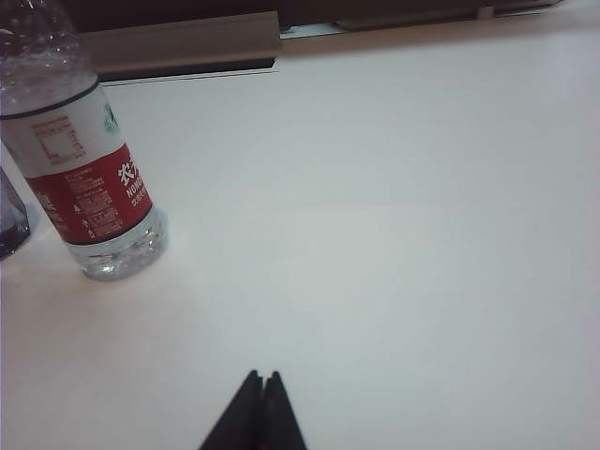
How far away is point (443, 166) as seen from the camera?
1.204 ft

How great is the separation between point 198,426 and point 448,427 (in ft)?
0.395

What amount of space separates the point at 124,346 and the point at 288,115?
0.319m

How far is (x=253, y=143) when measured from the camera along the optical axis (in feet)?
1.466

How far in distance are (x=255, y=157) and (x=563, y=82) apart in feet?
1.131

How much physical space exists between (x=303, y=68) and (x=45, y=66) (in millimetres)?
431

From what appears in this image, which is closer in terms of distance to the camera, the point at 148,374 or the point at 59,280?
the point at 148,374

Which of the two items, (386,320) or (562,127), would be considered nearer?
(386,320)

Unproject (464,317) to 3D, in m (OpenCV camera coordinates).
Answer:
(0.091, 0.053, 0.243)

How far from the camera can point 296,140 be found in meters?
0.442

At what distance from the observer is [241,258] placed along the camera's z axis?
308 mm

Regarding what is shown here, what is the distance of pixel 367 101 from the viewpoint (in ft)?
1.620

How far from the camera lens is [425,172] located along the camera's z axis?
1.194 ft

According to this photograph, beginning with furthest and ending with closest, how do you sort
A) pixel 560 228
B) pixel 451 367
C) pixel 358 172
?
pixel 358 172, pixel 560 228, pixel 451 367

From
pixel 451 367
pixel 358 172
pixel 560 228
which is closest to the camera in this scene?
pixel 451 367

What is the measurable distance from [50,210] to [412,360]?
23.4 centimetres

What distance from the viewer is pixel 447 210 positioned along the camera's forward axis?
1.051ft

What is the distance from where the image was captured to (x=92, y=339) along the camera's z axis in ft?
0.874

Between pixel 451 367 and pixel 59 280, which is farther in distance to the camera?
pixel 59 280

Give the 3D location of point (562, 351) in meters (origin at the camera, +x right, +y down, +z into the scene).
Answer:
(0.132, 0.065, 0.219)

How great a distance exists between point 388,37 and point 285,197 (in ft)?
1.426

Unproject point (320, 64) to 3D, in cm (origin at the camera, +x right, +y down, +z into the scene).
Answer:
(2.1, -23.0, 61.6)

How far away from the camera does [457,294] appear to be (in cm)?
25.6
